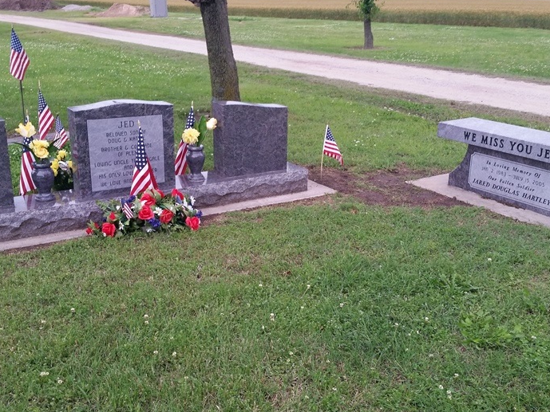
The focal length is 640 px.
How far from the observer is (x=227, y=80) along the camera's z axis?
31.7ft

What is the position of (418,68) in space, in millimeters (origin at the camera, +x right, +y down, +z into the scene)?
(4027, -3848, 17952)

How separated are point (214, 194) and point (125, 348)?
2.94m

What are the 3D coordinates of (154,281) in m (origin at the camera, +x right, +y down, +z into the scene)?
(-0.90, 0.57, 4.81)

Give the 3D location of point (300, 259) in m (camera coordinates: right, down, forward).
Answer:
(0.21, 0.44, 5.26)

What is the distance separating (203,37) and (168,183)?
22.2 metres

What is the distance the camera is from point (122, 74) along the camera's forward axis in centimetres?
1582

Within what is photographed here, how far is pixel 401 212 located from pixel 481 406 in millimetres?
3152

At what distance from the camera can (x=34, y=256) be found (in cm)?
527

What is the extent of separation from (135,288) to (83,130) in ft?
6.50

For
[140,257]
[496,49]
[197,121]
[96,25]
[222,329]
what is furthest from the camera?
[96,25]

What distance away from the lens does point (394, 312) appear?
436 cm

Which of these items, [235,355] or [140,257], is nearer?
[235,355]

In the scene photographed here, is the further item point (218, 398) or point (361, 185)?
point (361, 185)

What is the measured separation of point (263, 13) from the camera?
4949 centimetres

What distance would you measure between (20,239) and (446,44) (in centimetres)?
2187

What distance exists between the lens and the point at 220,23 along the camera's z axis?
9.40 m

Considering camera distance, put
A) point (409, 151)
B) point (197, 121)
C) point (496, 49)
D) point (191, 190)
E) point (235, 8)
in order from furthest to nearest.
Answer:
1. point (235, 8)
2. point (496, 49)
3. point (197, 121)
4. point (409, 151)
5. point (191, 190)

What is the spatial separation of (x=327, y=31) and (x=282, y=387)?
30.3 m

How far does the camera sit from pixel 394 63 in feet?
63.0

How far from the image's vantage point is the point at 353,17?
44.9m

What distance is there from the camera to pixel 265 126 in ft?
22.7
